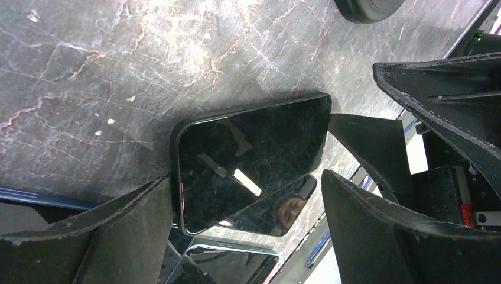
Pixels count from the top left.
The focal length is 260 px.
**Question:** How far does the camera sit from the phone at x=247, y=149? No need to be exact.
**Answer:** 167 mm

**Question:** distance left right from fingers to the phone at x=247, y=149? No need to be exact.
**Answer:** Left 2 mm

